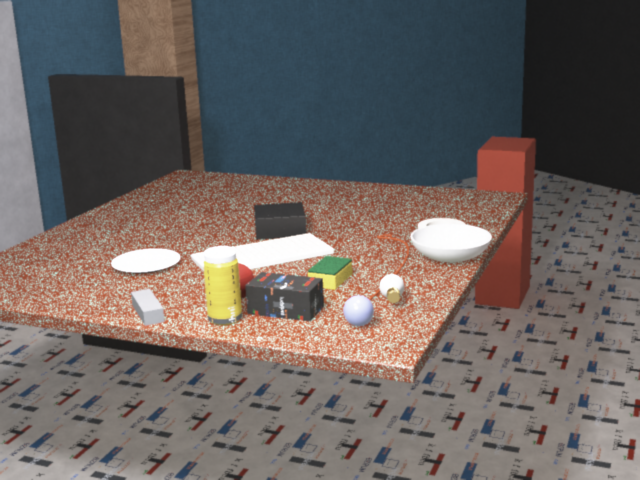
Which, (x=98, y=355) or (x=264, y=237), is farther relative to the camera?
(x=98, y=355)

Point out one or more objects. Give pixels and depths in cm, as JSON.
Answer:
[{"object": "block", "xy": [147, 307], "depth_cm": 172.5}, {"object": "box", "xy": [279, 220], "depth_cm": 217.6}]

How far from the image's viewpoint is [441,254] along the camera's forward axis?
1939 mm

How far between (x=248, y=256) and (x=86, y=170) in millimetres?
1311

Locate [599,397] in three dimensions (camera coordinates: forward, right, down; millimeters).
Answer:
(2858, 892, 503)

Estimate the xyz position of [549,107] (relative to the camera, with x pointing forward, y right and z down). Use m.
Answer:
(5.423, 1.390, -0.802)

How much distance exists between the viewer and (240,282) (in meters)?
1.782

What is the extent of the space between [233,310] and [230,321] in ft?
0.072

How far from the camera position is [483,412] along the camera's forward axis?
279.5 centimetres

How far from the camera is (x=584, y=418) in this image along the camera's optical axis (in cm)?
273.8

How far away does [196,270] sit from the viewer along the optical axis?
1996 mm

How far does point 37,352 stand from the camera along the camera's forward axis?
3332 millimetres

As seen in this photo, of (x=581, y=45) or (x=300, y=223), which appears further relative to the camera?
(x=581, y=45)

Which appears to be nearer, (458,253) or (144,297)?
(144,297)

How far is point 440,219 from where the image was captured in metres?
2.210

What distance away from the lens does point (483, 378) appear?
300.9 centimetres

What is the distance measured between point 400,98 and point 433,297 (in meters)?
3.371

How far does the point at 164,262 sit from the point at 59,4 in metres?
2.226
